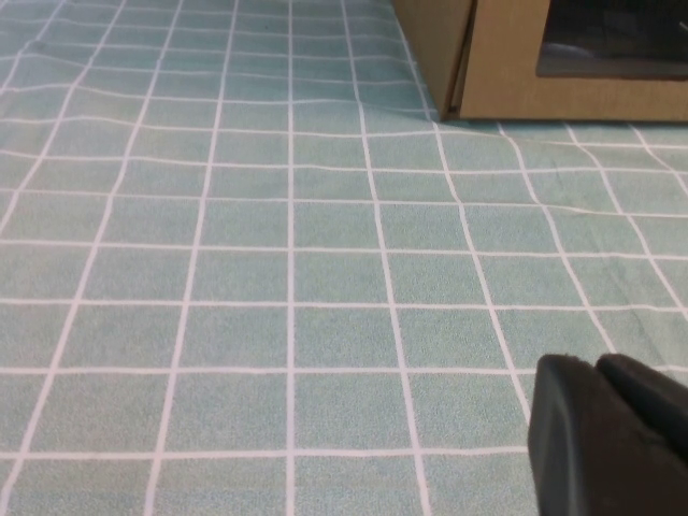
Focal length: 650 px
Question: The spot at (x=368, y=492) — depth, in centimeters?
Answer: around 23.2 centimeters

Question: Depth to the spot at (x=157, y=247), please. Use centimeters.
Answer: around 32.4 centimeters

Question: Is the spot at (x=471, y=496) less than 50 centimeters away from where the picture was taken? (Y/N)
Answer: Y

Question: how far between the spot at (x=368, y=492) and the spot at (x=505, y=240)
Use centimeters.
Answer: around 16.6 centimeters

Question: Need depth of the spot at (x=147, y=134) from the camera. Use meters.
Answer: around 0.402 meters

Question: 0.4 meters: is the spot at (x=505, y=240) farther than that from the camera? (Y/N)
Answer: N

